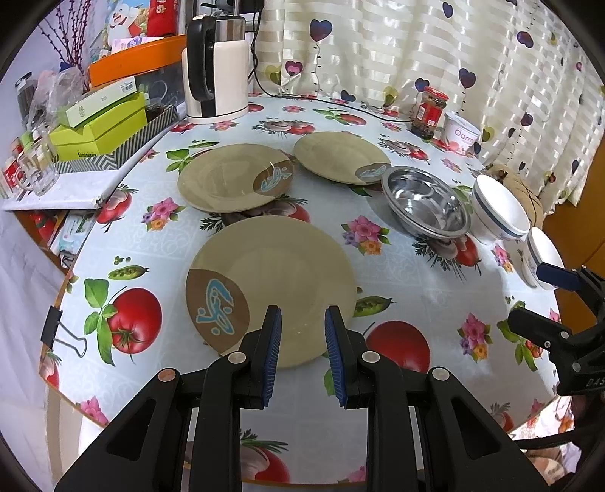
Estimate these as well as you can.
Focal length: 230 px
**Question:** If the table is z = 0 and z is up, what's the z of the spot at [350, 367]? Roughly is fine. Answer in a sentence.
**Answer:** The spot at [350, 367] is 10cm above the table.

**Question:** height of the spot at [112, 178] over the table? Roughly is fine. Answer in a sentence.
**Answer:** Measured up from the table, the spot at [112, 178] is at 0cm.

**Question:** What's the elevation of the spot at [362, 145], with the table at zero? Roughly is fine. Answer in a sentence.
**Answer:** The spot at [362, 145] is 2cm above the table.

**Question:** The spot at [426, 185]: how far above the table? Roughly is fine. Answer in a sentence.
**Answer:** Relative to the table, the height of the spot at [426, 185] is 3cm.

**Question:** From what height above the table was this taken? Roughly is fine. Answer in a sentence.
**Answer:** The lens's height over the table is 19cm.

